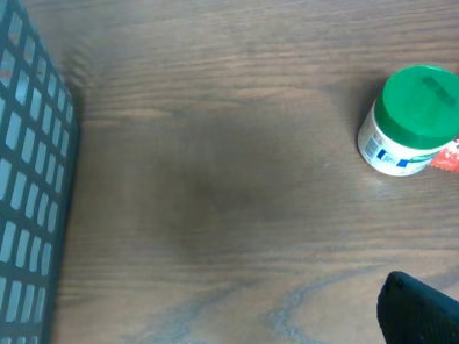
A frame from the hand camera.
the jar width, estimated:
2.4 inches
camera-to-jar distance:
11.3 inches
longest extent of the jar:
3.8 inches
